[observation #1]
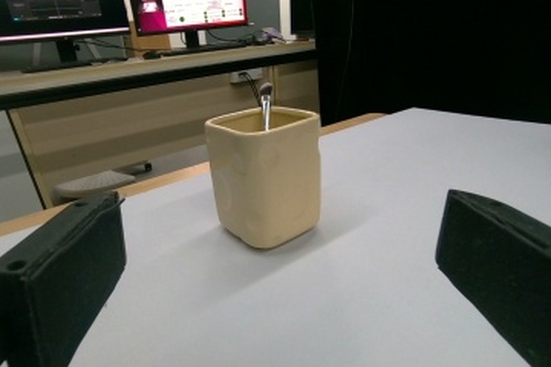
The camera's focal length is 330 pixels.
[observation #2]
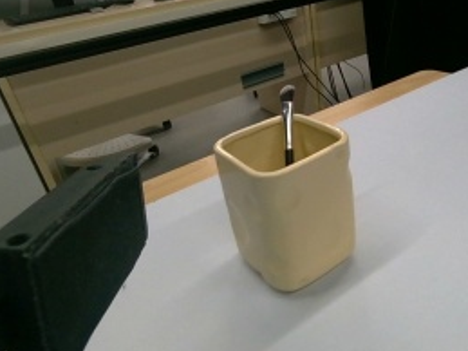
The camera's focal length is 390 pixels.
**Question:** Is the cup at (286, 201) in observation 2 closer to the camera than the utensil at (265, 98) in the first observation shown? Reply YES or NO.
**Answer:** YES.

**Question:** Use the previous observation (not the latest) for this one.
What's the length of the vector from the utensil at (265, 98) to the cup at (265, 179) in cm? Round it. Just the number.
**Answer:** 10

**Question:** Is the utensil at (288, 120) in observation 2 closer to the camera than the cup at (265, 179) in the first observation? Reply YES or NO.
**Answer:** NO.

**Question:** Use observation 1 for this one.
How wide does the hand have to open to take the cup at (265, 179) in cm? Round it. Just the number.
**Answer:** 10

